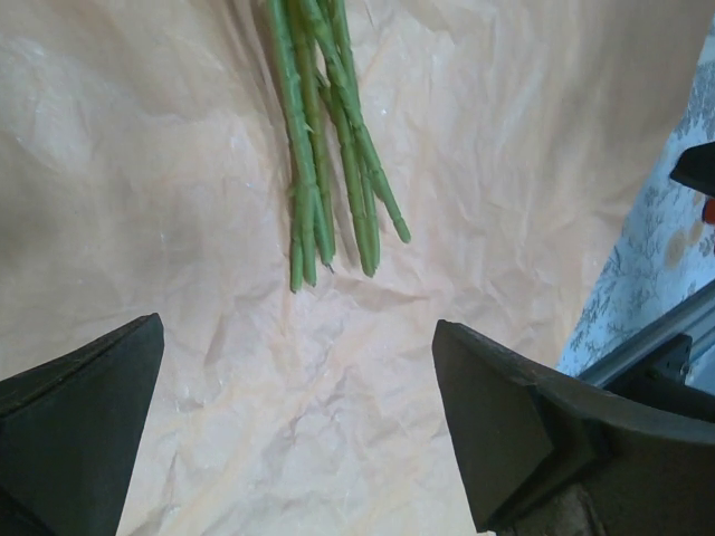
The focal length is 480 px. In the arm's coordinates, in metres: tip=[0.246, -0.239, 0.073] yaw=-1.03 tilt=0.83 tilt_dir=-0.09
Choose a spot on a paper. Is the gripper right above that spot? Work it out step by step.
Paper: pixel (57, 139)
Where the gripper would land: (222, 291)
Error right in the image ≈ -0.056 m
Error up in the image ≈ 0.058 m
Image right, in the arm's axes = (cos(yaw), sin(yaw)) = (cos(-1.03), sin(-1.03)) = (0.515, -0.857)
Image up, in the arm's axes = (-sin(yaw), cos(yaw)) = (0.857, 0.515)
Move = error right · image right + error up · image up = -0.056 · (0.515, -0.857) + 0.058 · (0.857, 0.515) = (0.021, 0.078) m
Target = tip + move = (0.246, -0.239) + (0.021, 0.078) = (0.267, -0.161) m
Length of the move = √(0.021² + 0.078²) = 0.081 m
Lined up (within 0.02 m)? 0.081 ≥ 0.02, so no
